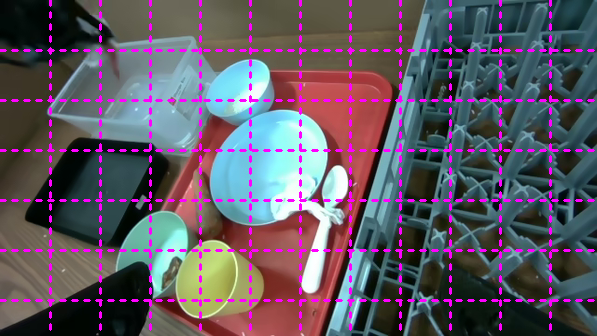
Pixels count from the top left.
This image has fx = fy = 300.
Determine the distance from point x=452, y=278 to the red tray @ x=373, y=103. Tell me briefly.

Just about 37.9 centimeters.

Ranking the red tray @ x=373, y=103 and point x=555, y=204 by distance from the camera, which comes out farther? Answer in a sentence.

The red tray @ x=373, y=103 is farther.

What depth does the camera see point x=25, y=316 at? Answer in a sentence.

It's about 50.1 centimeters away.

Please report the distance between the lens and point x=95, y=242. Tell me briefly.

Estimated at 48.0 centimeters.

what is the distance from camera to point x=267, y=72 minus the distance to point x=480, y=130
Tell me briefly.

13.1 centimeters behind.

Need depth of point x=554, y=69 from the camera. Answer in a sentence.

The camera is 33.5 centimeters from point x=554, y=69.

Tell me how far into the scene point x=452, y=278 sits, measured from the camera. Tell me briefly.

8.9 centimeters, roughly.

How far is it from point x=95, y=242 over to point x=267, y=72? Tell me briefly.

Estimated: 38.9 centimeters.

